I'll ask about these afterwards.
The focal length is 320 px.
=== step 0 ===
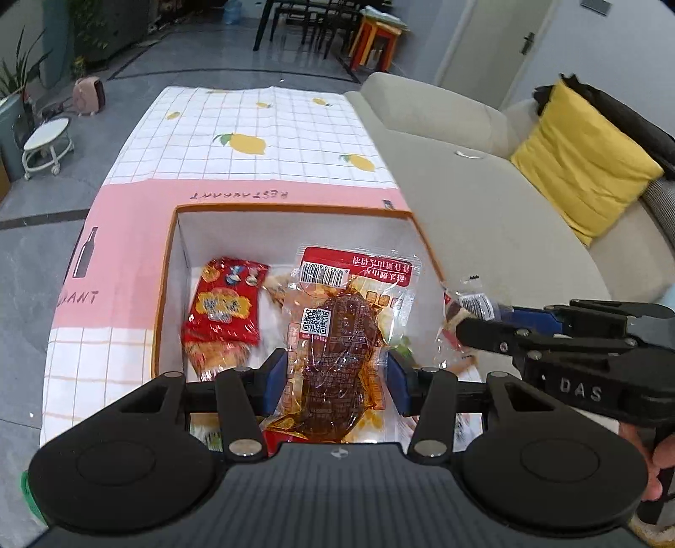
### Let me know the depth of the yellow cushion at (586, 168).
67.8 cm

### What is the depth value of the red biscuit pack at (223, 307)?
34.6 cm

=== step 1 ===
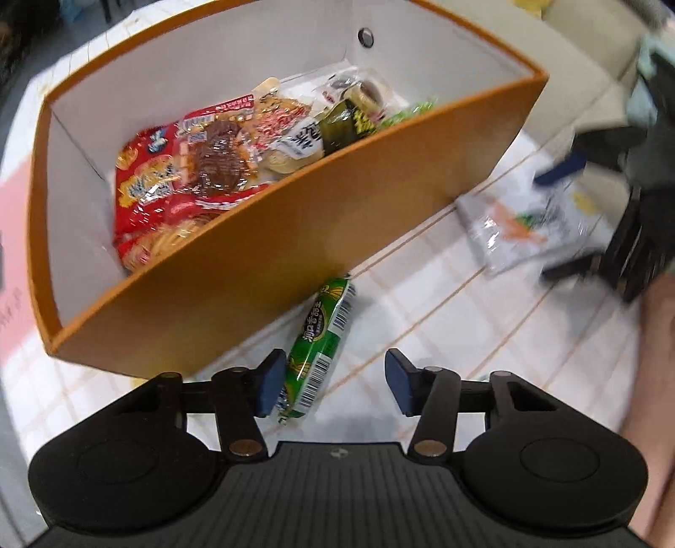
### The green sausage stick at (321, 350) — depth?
15.9 cm

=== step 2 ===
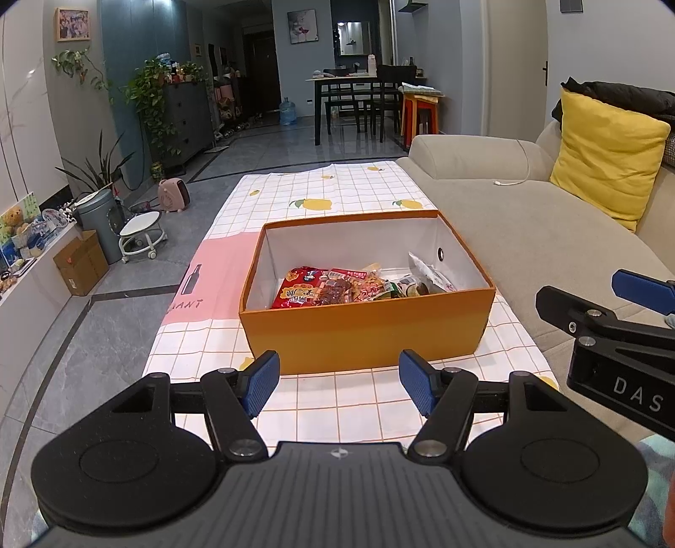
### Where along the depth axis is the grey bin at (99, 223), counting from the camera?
131.7 cm

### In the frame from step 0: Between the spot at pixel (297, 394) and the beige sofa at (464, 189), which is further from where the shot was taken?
the beige sofa at (464, 189)

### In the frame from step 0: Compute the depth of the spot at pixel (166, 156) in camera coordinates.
52.0 cm

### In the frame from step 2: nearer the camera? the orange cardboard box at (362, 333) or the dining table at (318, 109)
the orange cardboard box

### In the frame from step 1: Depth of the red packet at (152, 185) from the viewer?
19.0 cm

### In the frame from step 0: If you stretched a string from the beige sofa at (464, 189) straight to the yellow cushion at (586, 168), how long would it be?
45.1 cm

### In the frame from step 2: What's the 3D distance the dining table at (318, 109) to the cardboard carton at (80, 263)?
274.9 cm

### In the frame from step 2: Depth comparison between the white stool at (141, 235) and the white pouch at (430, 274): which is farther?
the white stool

